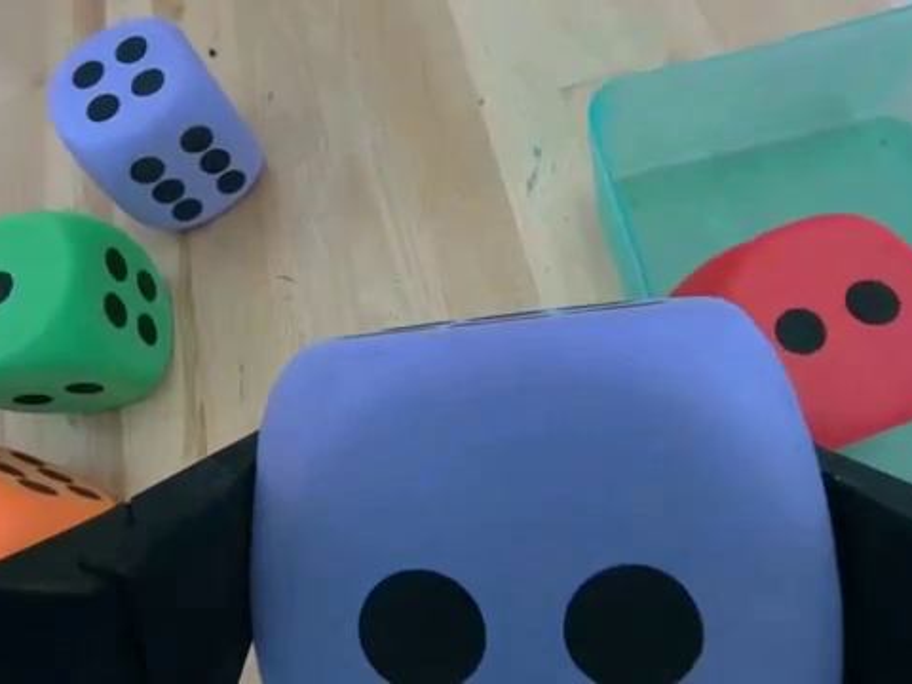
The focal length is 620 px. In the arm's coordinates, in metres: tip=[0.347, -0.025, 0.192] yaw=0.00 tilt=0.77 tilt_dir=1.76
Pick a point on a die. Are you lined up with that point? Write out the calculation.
Die: pixel (542, 494)
Going straight down, the gripper lands at: (511, 450)
Error right in the picture ~ 0.007 m
Error up in the picture ~ -0.013 m
Picture right, in the arm's axes = (cos(yaw), sin(yaw)) = (cos(0.00), sin(0.00)) = (1.000, 0.000)
Picture up, in the arm's axes = (-sin(yaw), cos(yaw)) = (0.000, 1.000)
Move = error right * picture right + error up * picture up = 0.007 * (1.000, 0.000) + (-0.013) * (0.000, 1.000) = (0.007, -0.013) m
Goal = tip + move = (0.347, -0.025) + (0.007, -0.013) = (0.354, -0.038) m
Length of the move = sqrt(0.007**2 + (-0.013)**2) = 0.015 m
Lined up (within 0.02 m)? 0.015 < 0.02, so yes
